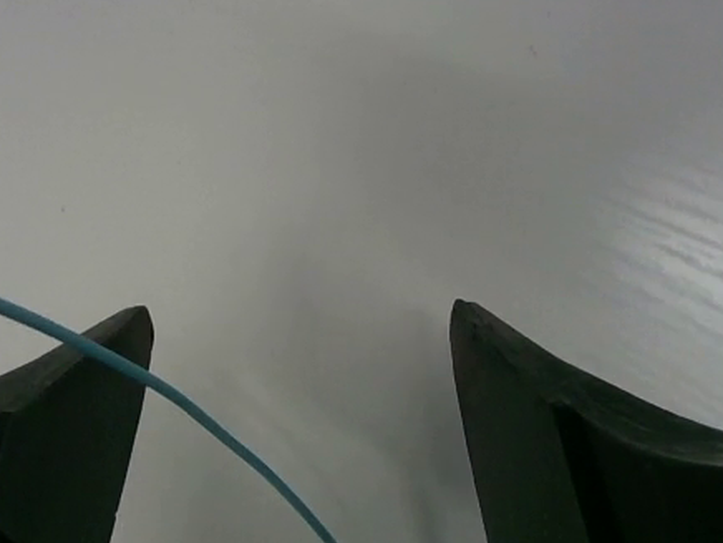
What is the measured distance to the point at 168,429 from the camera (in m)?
0.204

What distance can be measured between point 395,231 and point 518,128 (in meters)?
0.044

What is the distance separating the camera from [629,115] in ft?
0.567

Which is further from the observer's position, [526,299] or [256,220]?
[256,220]

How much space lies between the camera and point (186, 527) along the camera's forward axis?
0.198 metres

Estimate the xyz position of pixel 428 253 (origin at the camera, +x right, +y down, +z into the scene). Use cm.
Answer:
(1.9, -0.5, 18.5)

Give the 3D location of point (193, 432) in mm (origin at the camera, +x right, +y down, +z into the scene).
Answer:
(-52, 49, 201)

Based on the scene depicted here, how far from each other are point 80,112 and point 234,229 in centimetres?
8.4

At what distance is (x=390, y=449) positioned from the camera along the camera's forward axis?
0.181 metres

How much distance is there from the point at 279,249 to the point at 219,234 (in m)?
0.022

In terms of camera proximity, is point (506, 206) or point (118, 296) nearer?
point (506, 206)

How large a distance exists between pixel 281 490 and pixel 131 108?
13.9cm

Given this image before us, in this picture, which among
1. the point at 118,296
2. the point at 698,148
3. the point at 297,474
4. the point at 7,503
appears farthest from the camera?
the point at 118,296

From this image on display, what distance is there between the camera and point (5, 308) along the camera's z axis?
22.8 centimetres

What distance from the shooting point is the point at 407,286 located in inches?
7.32

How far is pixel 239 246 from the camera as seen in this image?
0.205 meters

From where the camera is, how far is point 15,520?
0.277ft
